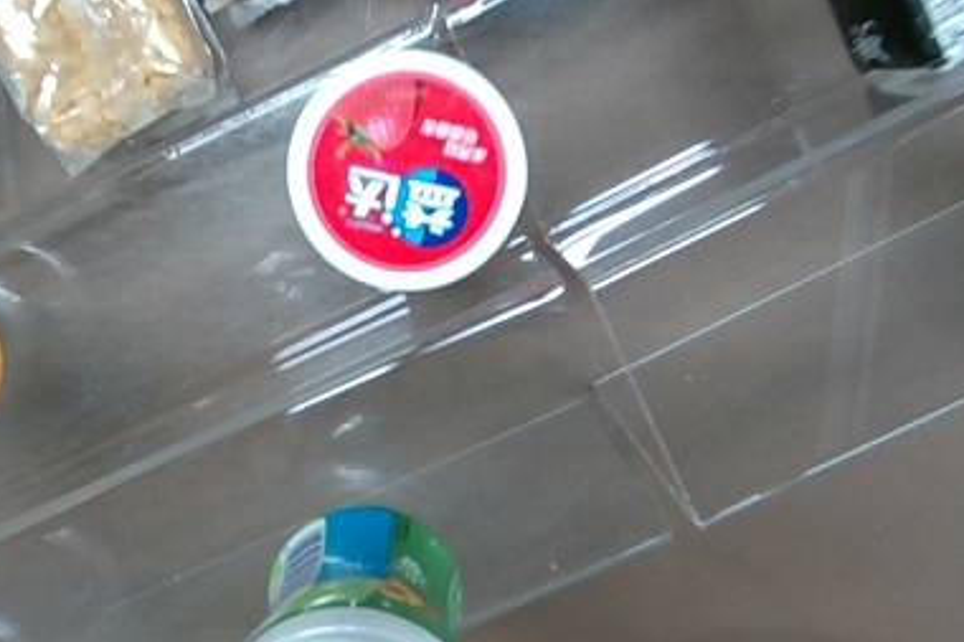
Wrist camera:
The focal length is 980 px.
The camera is 39.5 cm above the table.
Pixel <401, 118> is 16.8 cm above the table.
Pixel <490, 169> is 16.9 cm above the table.
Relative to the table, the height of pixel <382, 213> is 16.8 cm.
